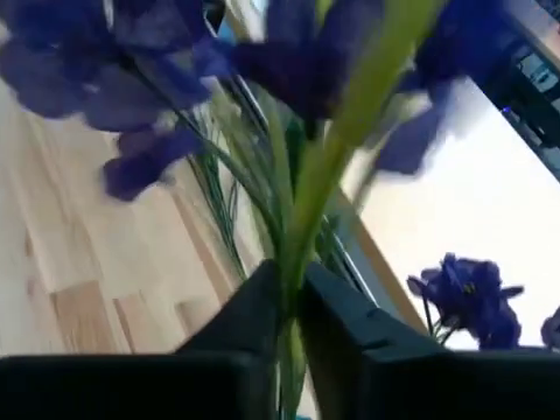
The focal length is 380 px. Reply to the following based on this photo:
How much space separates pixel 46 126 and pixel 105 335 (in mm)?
217

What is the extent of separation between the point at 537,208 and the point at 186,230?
792 millimetres

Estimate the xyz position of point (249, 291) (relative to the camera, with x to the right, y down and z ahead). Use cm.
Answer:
(-0.7, 1.7, 8.1)

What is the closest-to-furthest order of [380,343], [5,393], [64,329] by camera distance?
[5,393], [380,343], [64,329]

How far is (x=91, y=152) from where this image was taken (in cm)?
37.1

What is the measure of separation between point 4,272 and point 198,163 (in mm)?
218

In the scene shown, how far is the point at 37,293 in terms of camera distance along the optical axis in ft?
0.929

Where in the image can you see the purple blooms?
(284, 58)

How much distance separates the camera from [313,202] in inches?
3.56

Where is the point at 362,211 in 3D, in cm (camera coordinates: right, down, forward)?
(11.4, 0.3, 54.0)

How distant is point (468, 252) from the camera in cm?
61.8

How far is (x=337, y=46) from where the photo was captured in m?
0.080

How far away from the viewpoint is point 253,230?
0.423 m

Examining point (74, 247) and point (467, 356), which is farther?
point (74, 247)

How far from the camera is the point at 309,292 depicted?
0.289ft

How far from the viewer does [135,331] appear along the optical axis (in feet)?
1.003

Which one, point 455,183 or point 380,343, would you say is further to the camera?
point 455,183

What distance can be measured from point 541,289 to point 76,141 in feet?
2.449
